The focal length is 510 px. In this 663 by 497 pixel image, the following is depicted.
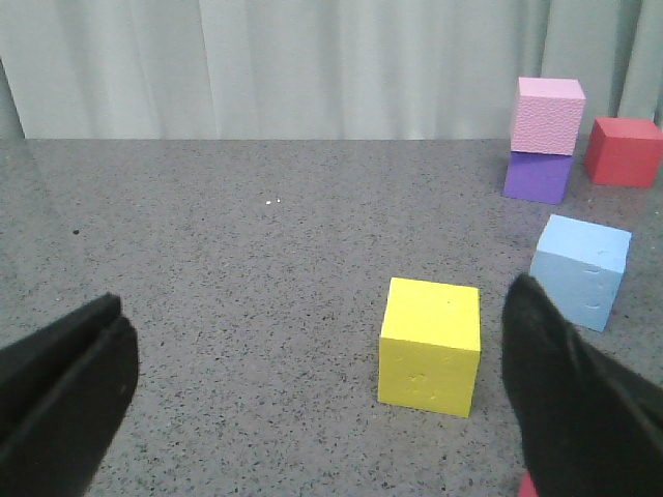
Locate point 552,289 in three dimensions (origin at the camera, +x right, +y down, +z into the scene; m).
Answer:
(0.171, 0.050, 0.397)

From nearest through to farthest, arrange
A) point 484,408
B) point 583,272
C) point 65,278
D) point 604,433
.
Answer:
point 604,433 < point 484,408 < point 583,272 < point 65,278

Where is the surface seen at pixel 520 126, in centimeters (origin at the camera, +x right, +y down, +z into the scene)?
(19.2, -10.1, 52.0)

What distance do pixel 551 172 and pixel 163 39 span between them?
1.673 ft

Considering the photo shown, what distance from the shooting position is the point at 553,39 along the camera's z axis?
2.062 ft

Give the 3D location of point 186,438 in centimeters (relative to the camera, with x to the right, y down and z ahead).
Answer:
(-9.3, 13.6, 32.7)

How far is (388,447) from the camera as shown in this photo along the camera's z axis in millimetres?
317

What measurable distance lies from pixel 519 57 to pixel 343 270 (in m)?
0.393

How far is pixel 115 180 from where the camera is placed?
25.03 inches

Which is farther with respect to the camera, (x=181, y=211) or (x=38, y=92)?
(x=38, y=92)

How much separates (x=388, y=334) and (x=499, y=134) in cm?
48.5

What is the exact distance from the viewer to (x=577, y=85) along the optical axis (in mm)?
523

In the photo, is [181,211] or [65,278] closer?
[65,278]

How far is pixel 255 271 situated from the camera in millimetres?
471

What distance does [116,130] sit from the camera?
2.456 ft

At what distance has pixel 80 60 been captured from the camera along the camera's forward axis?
2.291 ft

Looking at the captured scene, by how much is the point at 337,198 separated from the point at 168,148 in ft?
0.923

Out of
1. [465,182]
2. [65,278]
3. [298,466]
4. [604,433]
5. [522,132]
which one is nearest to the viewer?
[604,433]

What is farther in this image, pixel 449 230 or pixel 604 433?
pixel 449 230

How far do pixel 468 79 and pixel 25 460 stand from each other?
26.97 inches

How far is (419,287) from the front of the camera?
13.80 inches

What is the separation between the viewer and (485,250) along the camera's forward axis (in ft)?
1.608

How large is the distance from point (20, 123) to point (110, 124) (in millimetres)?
135
